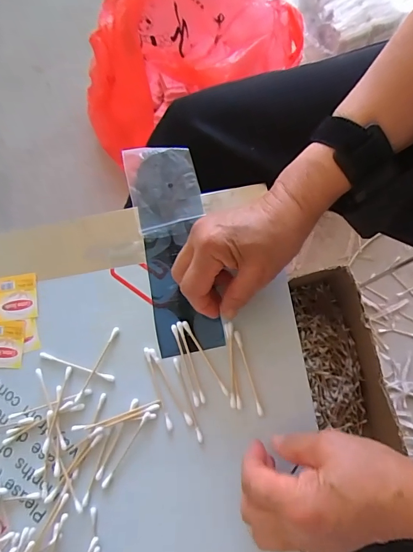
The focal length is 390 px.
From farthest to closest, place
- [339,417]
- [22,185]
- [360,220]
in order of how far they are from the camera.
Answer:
[22,185] → [339,417] → [360,220]

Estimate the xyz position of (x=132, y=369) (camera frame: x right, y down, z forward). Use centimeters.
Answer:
(-6.6, 8.4, 35.2)

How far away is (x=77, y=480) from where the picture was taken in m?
0.335

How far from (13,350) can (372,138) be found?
1.147ft

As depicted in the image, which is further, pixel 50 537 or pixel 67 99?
pixel 67 99

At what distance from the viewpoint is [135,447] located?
1.104 feet

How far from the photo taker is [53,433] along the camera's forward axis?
0.347 meters

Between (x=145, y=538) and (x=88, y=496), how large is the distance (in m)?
0.059

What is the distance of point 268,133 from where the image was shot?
1.191 feet

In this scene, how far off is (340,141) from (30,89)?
90.4cm

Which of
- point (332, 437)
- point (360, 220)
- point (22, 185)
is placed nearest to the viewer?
point (332, 437)

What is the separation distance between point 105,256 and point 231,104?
0.190 m

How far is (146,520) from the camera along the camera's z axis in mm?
328

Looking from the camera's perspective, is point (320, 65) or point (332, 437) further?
point (320, 65)

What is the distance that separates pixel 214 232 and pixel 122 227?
5.06 inches

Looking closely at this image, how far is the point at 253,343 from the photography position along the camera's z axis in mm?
350

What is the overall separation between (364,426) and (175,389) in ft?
1.679

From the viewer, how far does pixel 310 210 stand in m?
0.287

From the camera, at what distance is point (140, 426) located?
1.109 ft

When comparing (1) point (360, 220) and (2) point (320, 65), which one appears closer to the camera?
(1) point (360, 220)

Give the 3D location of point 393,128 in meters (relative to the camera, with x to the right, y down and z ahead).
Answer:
(0.127, -0.100, 0.267)

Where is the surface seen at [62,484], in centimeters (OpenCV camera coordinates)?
(-12.3, 17.7, 33.4)

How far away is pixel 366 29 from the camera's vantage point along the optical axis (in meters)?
0.656
